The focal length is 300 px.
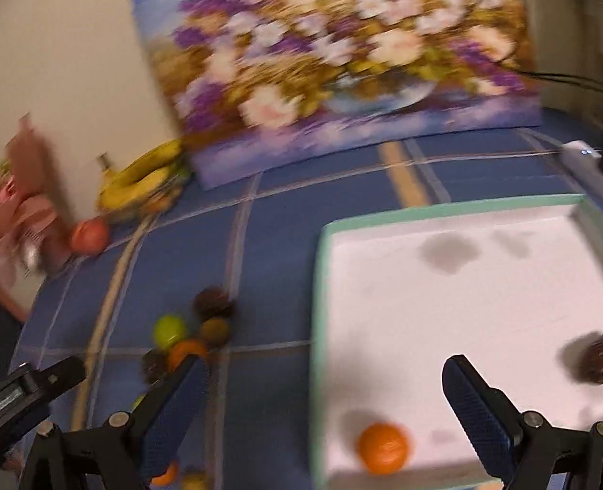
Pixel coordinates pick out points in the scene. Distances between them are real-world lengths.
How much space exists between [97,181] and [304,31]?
1.776ft

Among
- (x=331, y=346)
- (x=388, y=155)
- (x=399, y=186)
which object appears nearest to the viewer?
(x=331, y=346)

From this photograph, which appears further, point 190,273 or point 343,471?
point 190,273

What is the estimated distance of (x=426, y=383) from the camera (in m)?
0.180

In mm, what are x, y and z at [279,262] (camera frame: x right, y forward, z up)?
(-23, 308, -18)

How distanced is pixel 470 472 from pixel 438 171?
323 millimetres

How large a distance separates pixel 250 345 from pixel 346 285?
0.103 m

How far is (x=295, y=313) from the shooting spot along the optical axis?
0.857 feet

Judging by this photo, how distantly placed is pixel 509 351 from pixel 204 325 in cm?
26.2

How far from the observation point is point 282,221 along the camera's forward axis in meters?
0.353

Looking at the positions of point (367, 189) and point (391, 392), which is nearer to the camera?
point (391, 392)

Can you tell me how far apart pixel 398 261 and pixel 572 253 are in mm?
185

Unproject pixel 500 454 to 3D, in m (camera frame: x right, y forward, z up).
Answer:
(0.052, 0.049, -0.054)

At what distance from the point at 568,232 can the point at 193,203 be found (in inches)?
20.62

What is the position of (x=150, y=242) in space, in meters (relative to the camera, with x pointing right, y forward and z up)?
(-0.246, 0.435, 0.010)

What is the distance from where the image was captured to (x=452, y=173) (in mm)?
321

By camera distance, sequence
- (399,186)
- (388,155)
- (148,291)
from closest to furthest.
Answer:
1. (399,186)
2. (148,291)
3. (388,155)

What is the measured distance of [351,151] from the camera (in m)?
0.422

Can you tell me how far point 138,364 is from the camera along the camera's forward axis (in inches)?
10.90

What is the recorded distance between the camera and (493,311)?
0.196 m

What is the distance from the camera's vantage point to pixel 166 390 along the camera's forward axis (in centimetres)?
7.6

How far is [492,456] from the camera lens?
53 millimetres

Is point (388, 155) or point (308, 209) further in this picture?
point (388, 155)
